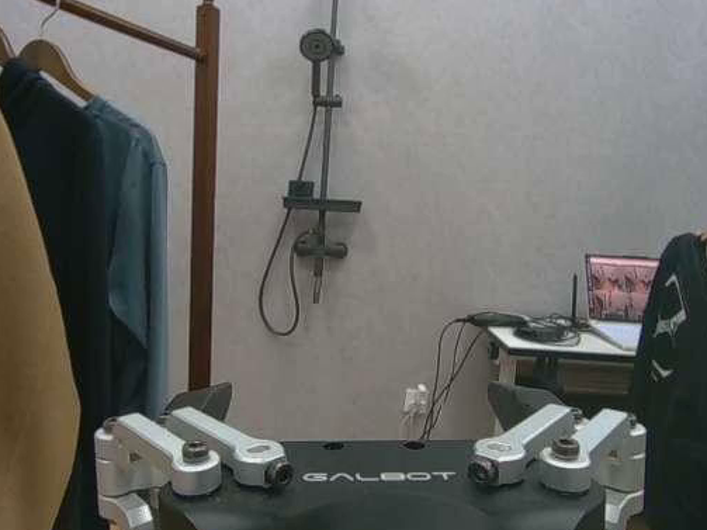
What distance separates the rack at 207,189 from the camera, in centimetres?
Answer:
119.0cm.
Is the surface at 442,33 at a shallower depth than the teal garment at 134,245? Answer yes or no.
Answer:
No.
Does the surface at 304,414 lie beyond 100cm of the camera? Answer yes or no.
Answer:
Yes.
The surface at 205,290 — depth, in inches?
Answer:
47.1in.
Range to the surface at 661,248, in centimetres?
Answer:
203.7cm.
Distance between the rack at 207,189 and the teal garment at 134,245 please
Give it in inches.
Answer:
17.3in.
